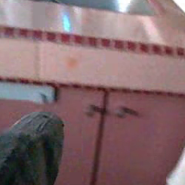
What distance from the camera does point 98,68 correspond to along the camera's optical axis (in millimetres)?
462

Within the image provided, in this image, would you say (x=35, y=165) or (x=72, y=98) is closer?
(x=35, y=165)

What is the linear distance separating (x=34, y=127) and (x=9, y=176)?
21 mm

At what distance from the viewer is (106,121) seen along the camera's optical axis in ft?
1.921

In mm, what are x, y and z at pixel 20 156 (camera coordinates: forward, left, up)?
(73, 17, -15)

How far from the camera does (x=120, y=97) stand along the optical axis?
0.555m

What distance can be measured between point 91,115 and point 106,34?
16.9 centimetres

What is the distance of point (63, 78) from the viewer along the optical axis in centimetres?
47.1

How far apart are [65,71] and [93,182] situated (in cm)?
32.7

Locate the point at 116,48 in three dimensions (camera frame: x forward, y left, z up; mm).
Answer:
(448, -34, 64)

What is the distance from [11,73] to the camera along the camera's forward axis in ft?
1.528

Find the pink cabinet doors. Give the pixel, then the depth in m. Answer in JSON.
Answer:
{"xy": [89, 158], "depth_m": 0.640}

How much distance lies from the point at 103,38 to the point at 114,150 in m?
0.267

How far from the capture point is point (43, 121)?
0.298ft

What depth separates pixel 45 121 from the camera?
0.091 meters

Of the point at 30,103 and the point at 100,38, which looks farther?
the point at 30,103

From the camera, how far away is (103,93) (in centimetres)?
55.0
